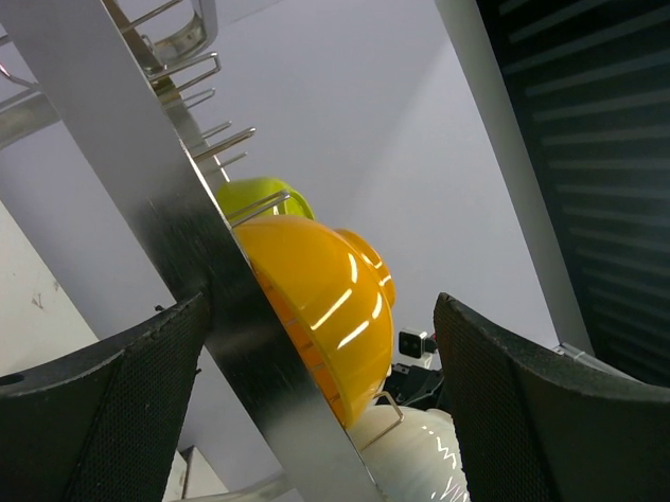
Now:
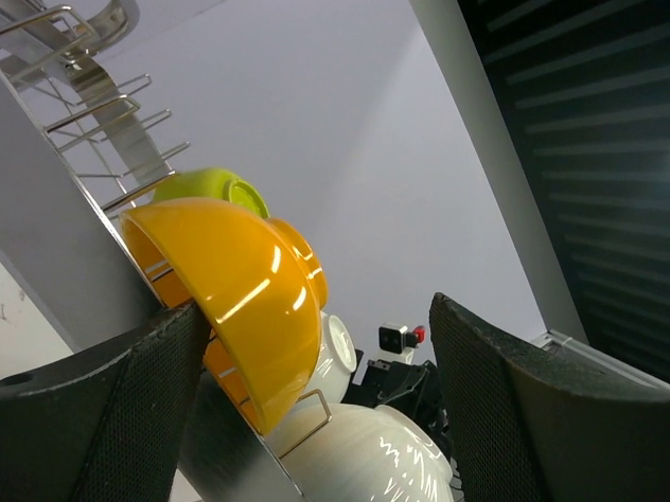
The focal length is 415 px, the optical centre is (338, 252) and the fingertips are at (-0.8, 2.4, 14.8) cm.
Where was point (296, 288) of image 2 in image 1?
[374, 297]
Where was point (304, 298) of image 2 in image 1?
[381, 305]
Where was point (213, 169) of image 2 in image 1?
[266, 179]
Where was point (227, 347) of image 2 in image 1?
[322, 352]
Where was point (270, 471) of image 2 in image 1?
[350, 462]
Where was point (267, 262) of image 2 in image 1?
[347, 272]
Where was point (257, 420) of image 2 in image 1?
[343, 416]
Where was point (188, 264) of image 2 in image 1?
[283, 277]
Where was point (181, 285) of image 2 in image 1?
[278, 296]
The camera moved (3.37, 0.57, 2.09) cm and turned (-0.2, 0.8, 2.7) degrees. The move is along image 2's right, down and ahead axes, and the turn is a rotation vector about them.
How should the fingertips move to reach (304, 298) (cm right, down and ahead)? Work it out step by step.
Same point in image 1: (381, 305)
Lens distortion: small
Corrected for the turn = (381, 305) rotated by (0.2, -0.8, -2.7) degrees = (378, 302)
Disparity in x = 378 - 304 = 74 px
Pixels from centre = 378 - 338 = 40 px
Depth = (focal length · move right - pixels from centre · move ahead) / disparity = (415 · 3.37 - 40 · 2.09) / 74 = (1398.55 - 83.6) / 74 = 1314.95 / 74 = 17.8 cm
Right of the camera = (x - centre x) · depth / focal length = (304 - 338) · 17.8 / 415 = -1.5 cm
Down from the camera = (y - centre y) · depth / focal length = (298 - 252) · 17.8 / 415 = 2.0 cm
Offset = (right, down, depth) - fingertips = (-1.5, 2.0, 17.8) - (-0.8, 2.4, 14.8) = (-0.7, -0.4, 3.0) cm
Between the fingers? no
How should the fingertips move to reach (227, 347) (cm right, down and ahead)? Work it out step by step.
Same point in image 1: (322, 352)
Lens distortion: small
Corrected for the turn = (322, 352) rotated by (0.2, -0.8, -2.7) degrees = (321, 351)
Disparity in x = 321 - 227 = 94 px
Pixels from centre = 321 - 338 = -17 px
Depth = (focal length · move right - pixels from centre · move ahead) / disparity = (415 · 3.37 - (-17) · 2.09) / 94 = (1398.55 - (-35.53)) / 94 = 1434.08 / 94 = 15.3 cm
Right of the camera = (x - centre x) · depth / focal length = (227 - 338) · 15.3 / 415 = -4.1 cm
Down from the camera = (y - centre y) · depth / focal length = (347 - 252) · 15.3 / 415 = 3.5 cm
Offset = (right, down, depth) - fingertips = (-4.1, 3.5, 15.3) - (-0.8, 2.4, 14.8) = (-3.3, 1.1, 0.5) cm
Between the fingers? maybe
